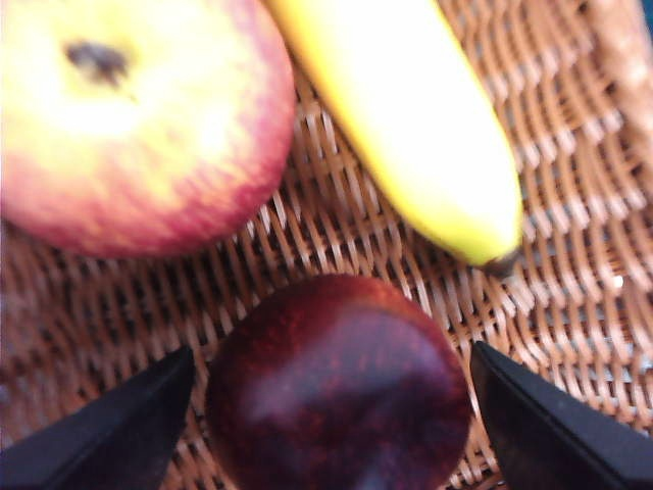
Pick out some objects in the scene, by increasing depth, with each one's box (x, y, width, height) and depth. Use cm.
1. red yellow apple: [1, 0, 294, 256], 8.1 cm
2. red yellow apple: [206, 276, 264, 214], 9.1 cm
3. yellow banana: [266, 0, 256, 270], 11.5 cm
4. brown wicker basket: [0, 0, 653, 490], 12.0 cm

